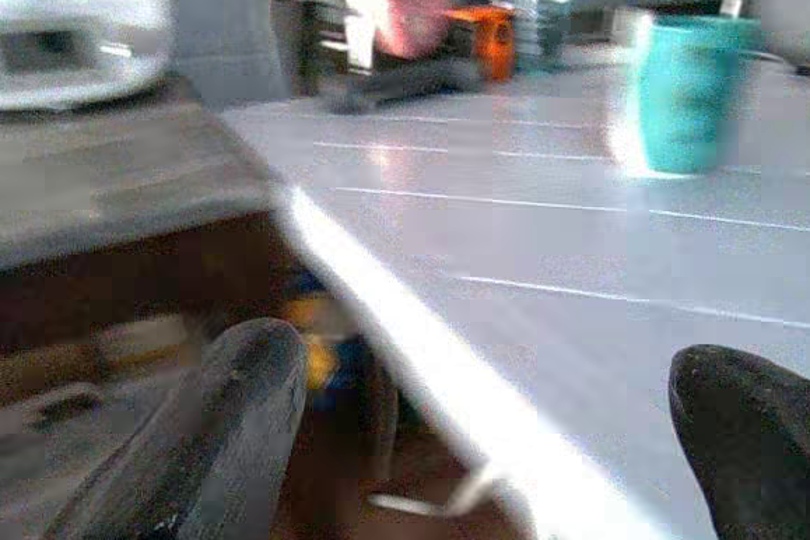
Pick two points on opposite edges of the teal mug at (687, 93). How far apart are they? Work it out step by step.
Actual size ≈ 6.5 cm
Opposite edges: (631, 85), (735, 100)
Size in pixels = sqrt((735 - 631)^2 + (100 - 85)^2) = 105 px
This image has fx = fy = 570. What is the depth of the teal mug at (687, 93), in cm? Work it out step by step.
Depth = focal length * actual size / size in pixels = 570 * 6.5 / 105 = 35.3 cm
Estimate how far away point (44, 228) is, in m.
0.369
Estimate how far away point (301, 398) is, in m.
0.102
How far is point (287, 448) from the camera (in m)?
0.094
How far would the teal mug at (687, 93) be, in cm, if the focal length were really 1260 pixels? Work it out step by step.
Depth = focal length * actual size / size in pixels = 1260 * 6.5 / 105 = 78.0 cm
